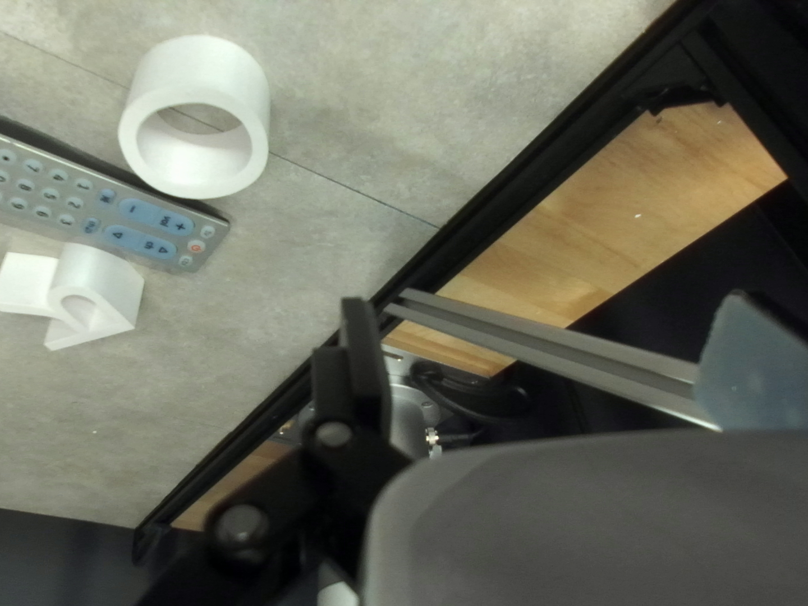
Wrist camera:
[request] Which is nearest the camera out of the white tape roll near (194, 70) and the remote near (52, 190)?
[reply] The white tape roll.
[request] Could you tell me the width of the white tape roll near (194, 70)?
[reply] 6.2 centimetres.
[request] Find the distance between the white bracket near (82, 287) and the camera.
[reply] 34.5 centimetres.
